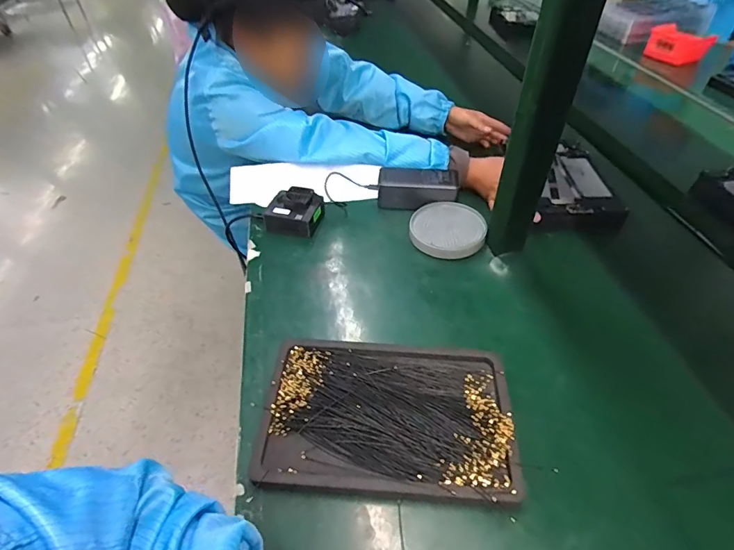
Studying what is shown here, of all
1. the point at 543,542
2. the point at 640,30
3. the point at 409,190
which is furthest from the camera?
the point at 640,30

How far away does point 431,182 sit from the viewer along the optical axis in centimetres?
62.7

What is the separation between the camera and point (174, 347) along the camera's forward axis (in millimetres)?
1307

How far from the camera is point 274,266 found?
568mm

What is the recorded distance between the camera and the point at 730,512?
1.174ft

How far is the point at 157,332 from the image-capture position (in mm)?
1338

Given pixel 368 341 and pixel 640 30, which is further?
pixel 640 30

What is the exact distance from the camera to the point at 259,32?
63.2 cm

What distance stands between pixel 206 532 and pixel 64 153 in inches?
100.59

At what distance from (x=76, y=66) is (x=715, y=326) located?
2.411m

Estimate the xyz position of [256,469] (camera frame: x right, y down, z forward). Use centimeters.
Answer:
(-10.0, 17.7, 37.6)

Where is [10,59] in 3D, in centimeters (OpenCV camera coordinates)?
(-122.2, -73.9, 141.4)

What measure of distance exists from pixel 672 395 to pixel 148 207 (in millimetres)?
1642

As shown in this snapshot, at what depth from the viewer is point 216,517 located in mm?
290

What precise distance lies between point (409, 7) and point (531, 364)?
5.212 feet

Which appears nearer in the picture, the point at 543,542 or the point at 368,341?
the point at 543,542

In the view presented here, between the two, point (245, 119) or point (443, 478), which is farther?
point (245, 119)

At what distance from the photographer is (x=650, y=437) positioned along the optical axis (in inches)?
15.76

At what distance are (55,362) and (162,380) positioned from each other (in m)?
0.436

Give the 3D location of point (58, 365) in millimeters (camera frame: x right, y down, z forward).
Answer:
(-1030, 302, 1376)

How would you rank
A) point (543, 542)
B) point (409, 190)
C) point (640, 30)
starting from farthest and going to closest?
point (640, 30) → point (409, 190) → point (543, 542)

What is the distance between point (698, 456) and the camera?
0.390 meters

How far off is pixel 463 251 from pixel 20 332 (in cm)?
152.4
